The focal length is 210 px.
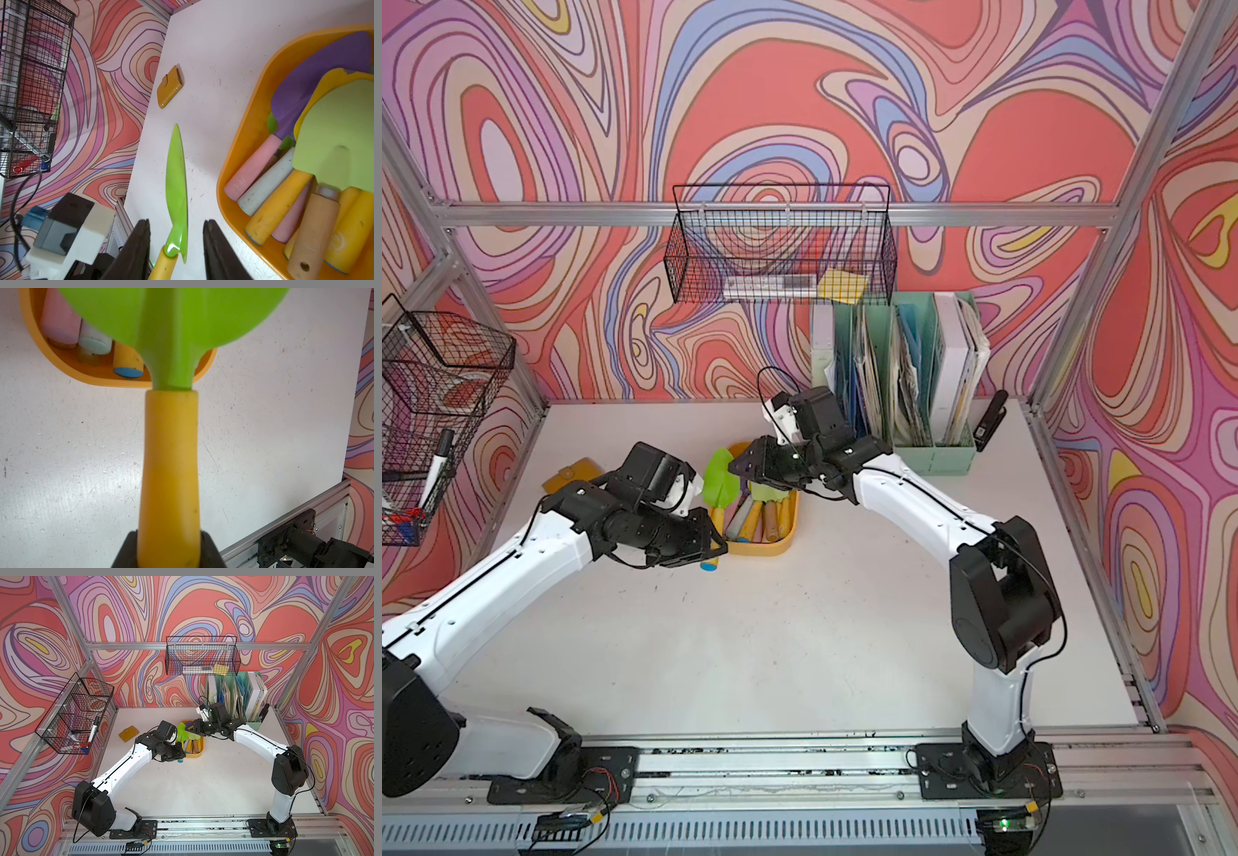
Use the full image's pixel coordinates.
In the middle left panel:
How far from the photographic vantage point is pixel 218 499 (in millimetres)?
352

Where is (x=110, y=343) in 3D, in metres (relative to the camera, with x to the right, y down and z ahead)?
(-0.061, -0.062, 0.157)

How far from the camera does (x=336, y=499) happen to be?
62.8 centimetres

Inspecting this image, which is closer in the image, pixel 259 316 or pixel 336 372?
pixel 259 316

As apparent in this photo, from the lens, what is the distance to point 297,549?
0.45 m

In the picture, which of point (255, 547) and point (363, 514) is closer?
point (255, 547)

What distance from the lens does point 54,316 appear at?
5.16 inches

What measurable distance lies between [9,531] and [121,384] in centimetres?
17.7

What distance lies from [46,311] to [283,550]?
1.804 ft

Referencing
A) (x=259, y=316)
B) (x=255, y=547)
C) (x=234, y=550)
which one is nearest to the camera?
(x=259, y=316)

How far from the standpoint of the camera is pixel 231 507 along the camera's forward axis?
37.5cm

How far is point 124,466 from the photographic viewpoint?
24.4 centimetres

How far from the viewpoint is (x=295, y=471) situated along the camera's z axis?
1.552 feet

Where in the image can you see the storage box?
(28, 318)

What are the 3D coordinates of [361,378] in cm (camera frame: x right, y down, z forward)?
(46.6, -12.6, 61.4)

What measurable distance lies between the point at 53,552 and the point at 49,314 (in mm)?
223

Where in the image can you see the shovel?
(172, 453)

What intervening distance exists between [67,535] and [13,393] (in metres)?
0.15

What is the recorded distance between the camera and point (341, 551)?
0.39 m
